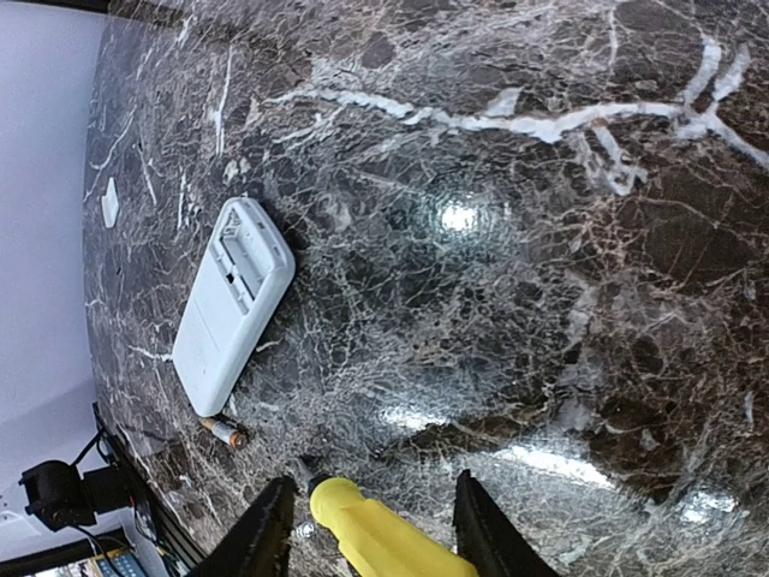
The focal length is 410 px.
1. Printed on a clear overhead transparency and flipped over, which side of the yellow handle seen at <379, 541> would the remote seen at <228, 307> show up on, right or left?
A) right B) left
A
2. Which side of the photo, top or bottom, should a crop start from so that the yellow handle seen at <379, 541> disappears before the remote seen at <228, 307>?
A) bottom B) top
A
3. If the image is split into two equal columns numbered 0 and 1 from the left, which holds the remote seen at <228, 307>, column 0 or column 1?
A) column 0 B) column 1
A
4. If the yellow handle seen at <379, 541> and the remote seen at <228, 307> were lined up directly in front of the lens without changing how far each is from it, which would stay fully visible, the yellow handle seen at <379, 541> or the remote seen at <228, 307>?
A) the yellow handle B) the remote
A
